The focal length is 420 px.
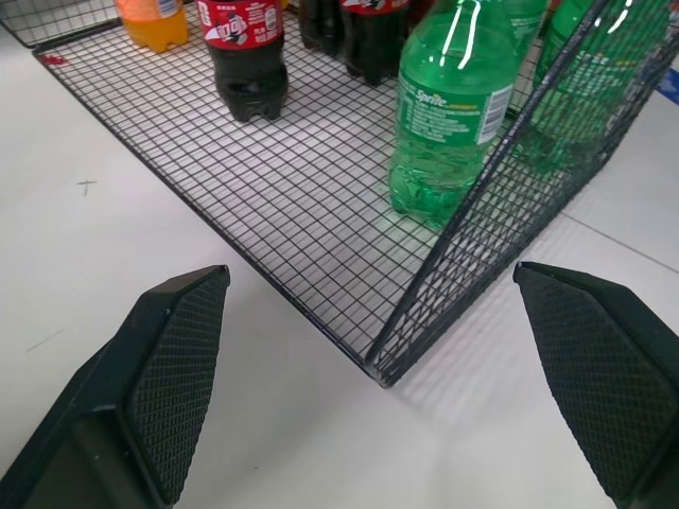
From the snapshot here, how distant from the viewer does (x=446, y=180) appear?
0.834 feet

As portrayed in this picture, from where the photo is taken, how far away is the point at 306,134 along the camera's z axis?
0.35 metres

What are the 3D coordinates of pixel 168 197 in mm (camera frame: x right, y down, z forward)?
(-122, -40, 307)

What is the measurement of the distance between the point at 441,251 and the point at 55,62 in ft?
1.54

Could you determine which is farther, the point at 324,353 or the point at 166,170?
the point at 166,170

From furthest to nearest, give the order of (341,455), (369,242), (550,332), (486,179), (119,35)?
1. (119,35)
2. (369,242)
3. (341,455)
4. (486,179)
5. (550,332)

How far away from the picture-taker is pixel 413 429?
206 millimetres

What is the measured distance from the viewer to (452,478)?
7.57 inches

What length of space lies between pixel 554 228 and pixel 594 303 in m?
0.24

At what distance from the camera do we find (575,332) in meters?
0.08

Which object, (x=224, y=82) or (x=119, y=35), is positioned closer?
(x=224, y=82)

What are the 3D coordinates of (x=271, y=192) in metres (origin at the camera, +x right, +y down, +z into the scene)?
(-0.047, -0.044, 0.311)

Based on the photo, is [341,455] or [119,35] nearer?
[341,455]

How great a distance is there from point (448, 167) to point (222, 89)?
19.6cm

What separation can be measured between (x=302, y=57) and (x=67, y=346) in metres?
0.34

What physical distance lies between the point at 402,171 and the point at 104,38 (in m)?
0.41

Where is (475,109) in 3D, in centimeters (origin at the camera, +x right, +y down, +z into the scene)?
(7.2, -7.3, 21.4)

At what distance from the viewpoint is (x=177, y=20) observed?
429 millimetres

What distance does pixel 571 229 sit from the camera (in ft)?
0.94

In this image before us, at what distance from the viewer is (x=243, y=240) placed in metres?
0.28

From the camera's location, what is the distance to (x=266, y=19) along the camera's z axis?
11.75 inches

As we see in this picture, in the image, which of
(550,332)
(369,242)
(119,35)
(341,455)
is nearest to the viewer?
(550,332)

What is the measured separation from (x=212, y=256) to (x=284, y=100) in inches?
6.59
